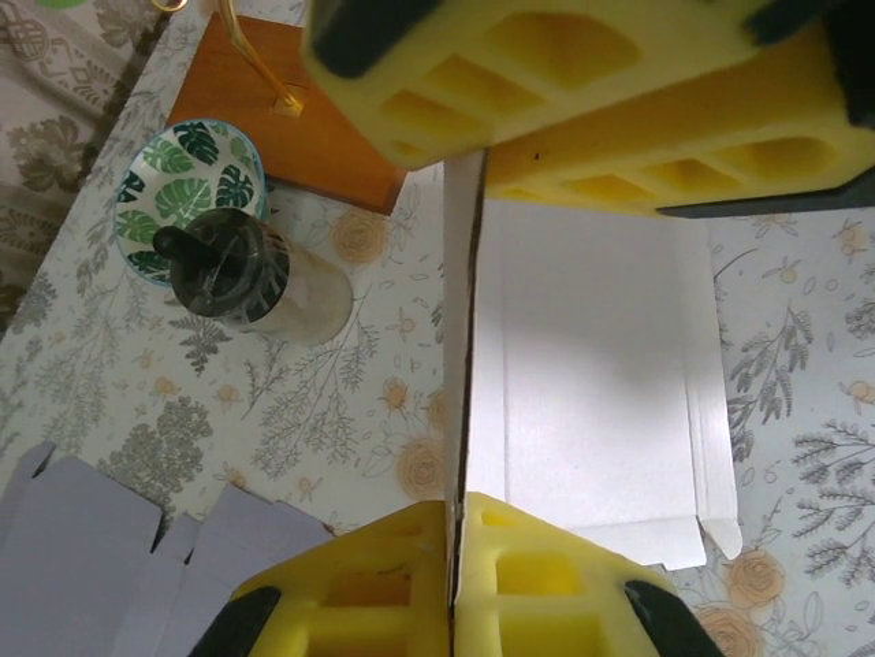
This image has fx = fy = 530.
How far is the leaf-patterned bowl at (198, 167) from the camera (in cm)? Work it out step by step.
Actual size ≈ 12.2 cm
Edge pixels: (118, 240), (254, 145)
Apparent size = √((254 - 118)² + (240 - 145)²) = 166 px
Distance from the camera = focal length · actual size / apparent size = 530 · 12.2 / 166 = 39.0 cm
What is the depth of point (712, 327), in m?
0.319
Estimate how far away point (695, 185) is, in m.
0.066
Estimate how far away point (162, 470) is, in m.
0.403
